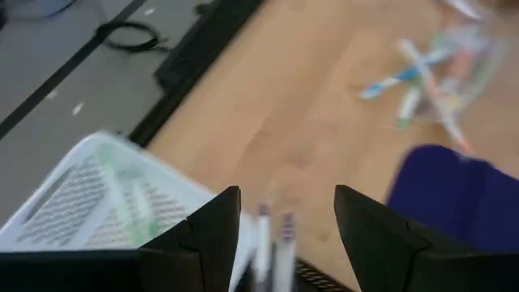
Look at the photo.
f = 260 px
Which way must you shift to be aligned with the white basket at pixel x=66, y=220: left or right?
Answer: Left
Tool tip moves 0.07 m along its heading. Still short of the white basket afterwards?
Answer: Yes
wrist camera: gripper needs up or down to point at the white basket?
Answer: Down
